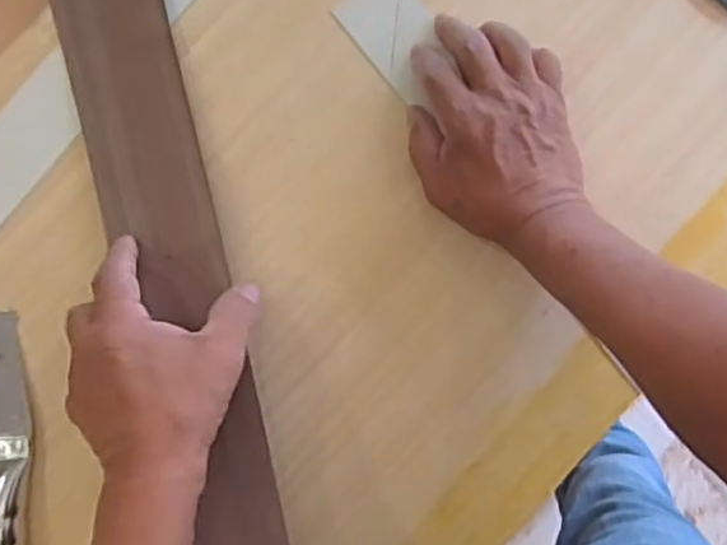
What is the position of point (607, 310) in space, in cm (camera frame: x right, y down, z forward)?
(13.4, 2.1, 39.5)

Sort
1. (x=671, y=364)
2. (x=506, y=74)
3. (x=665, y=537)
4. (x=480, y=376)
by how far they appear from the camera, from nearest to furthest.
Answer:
(x=671, y=364)
(x=506, y=74)
(x=480, y=376)
(x=665, y=537)

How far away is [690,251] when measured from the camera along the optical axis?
0.498 metres

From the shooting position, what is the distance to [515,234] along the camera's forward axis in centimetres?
45.9

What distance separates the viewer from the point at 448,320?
0.516m

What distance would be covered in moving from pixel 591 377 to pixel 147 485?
11.07 inches

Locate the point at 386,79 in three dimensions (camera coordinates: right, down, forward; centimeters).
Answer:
(1.7, -13.2, 51.8)

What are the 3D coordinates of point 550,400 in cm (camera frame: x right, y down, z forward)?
(12.8, 8.8, 49.8)

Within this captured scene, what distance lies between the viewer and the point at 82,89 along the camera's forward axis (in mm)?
529

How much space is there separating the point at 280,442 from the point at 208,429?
92mm

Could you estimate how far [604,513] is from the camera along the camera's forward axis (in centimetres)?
72.6

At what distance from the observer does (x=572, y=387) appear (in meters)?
0.494

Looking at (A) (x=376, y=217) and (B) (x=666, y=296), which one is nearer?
(B) (x=666, y=296)

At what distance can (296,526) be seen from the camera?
507mm

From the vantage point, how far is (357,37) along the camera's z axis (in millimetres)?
520

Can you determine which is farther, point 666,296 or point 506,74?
point 506,74

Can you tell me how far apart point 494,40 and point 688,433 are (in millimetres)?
270

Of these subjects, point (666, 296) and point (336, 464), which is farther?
point (336, 464)

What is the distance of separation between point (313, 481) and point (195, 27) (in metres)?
0.315

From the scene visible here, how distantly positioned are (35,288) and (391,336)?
23.9 cm

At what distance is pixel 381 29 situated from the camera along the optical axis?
0.519m

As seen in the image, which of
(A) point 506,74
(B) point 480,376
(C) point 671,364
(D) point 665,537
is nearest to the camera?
(C) point 671,364

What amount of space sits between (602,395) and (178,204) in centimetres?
30.9
